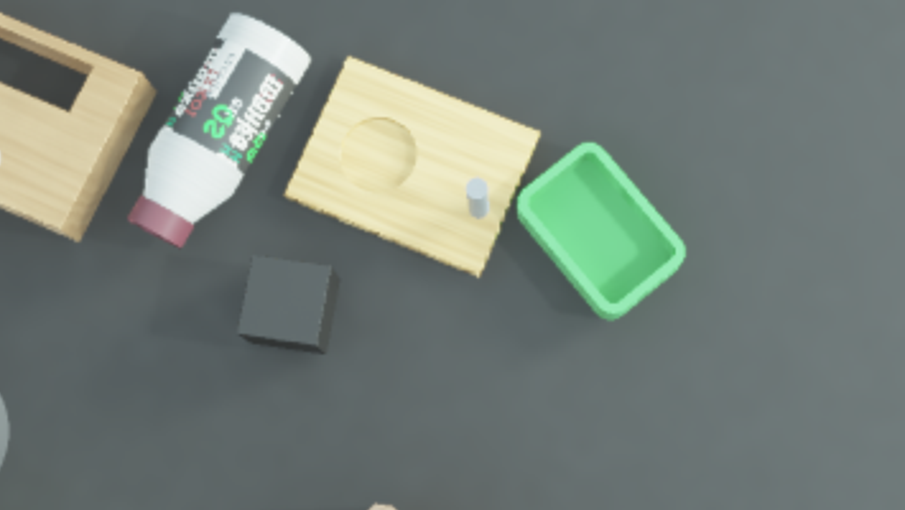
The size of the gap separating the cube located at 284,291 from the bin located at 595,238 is 95 mm.
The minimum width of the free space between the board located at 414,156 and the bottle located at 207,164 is 17 mm.
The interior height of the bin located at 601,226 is 19 mm.
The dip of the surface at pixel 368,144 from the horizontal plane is 0 deg.
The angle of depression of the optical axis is 79 deg.
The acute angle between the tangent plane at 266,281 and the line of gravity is 90 deg.
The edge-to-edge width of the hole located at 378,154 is 40 mm.
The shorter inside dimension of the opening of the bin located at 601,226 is 43 mm.
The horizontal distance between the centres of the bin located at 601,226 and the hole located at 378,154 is 119 mm.
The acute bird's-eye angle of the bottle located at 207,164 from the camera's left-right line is 62 deg.
